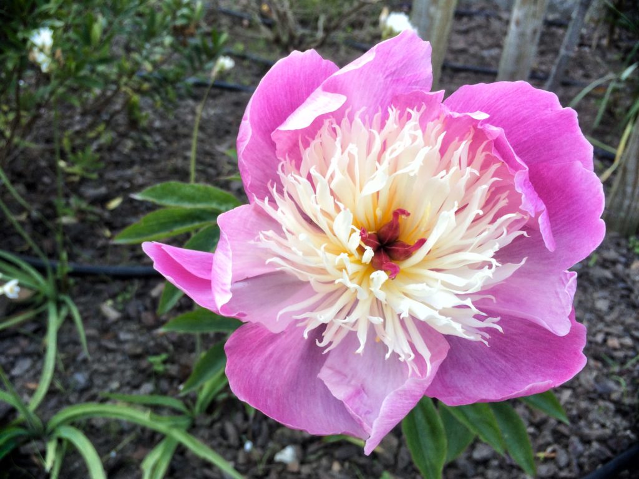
Tell me if the pink peony flower located at column 396, row 242 would slide into a 100 millimetres opening without touching the sides.
Answer: no
